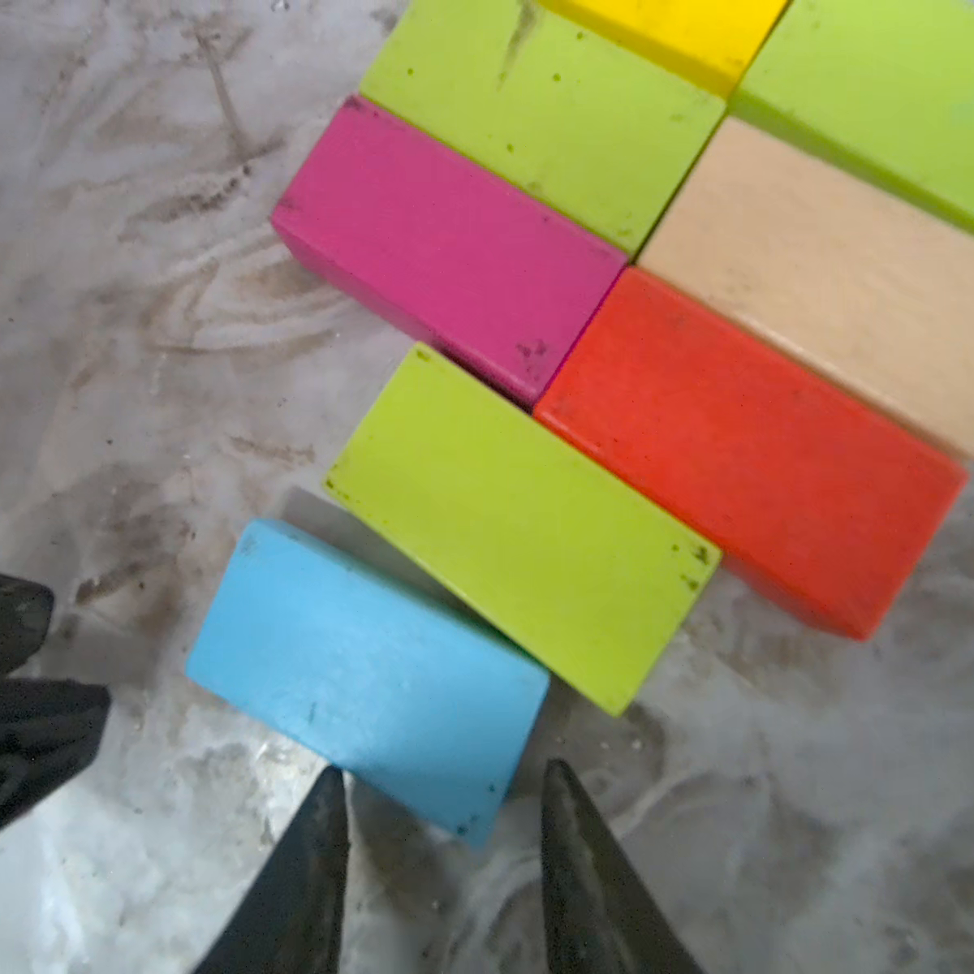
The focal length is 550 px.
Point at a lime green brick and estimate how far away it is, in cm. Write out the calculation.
Position in the image: (567, 559)
Opposite edges: (363, 420), (671, 636)
Size in the image = √((671 − 363)² + (636 − 420)²) = 376 px
Actual size ≈ 6.0 cm
Distance from the camera = focal length × actual size / size in the image = 550 × 6.0 / 376 = 8.8 cm
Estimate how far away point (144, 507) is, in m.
0.11
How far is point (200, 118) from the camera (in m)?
0.12
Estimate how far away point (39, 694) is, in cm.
8.3
